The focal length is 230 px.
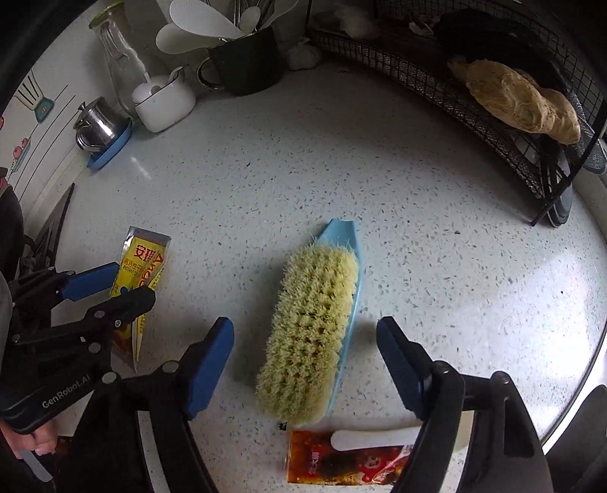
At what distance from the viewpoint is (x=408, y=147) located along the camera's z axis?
0.536 ft

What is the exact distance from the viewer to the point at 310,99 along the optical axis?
21.4cm

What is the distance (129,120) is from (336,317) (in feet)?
1.589

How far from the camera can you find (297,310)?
0.336 feet

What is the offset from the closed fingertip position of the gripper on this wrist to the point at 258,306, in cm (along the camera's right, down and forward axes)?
(-2.9, -0.8, 0.5)

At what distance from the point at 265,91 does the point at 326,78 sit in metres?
0.082

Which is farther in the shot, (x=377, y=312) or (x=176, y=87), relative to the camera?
(x=176, y=87)

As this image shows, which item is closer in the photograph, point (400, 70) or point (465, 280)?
point (465, 280)

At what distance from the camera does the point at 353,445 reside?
8.9 cm

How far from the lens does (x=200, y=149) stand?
0.212 meters

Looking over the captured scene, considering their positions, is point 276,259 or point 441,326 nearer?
point 441,326

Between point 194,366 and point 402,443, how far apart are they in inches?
4.20

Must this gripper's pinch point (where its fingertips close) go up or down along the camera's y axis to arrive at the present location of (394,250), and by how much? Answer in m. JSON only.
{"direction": "up", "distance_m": 0.041}

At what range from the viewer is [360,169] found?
16.1 cm

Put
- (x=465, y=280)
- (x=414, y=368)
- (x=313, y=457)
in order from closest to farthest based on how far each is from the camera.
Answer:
(x=414, y=368) → (x=313, y=457) → (x=465, y=280)

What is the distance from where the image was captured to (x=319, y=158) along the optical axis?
17.2 cm

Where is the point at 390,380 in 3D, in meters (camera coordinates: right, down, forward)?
(0.045, 0.065, 0.105)

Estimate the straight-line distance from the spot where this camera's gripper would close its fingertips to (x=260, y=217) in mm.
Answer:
79

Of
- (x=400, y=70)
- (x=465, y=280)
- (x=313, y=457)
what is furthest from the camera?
(x=400, y=70)

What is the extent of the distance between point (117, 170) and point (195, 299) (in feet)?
0.976

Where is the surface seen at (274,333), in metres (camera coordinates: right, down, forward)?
(-0.014, 0.034, 0.101)

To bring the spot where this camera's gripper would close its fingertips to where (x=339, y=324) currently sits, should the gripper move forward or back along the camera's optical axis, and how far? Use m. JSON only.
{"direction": "back", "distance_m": 0.032}

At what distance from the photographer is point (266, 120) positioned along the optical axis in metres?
0.209

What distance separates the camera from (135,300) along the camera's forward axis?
0.113m

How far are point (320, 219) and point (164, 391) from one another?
0.424 ft

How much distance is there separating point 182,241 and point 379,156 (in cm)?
17.0

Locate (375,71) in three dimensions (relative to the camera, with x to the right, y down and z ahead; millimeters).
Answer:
(82, -221, 198)
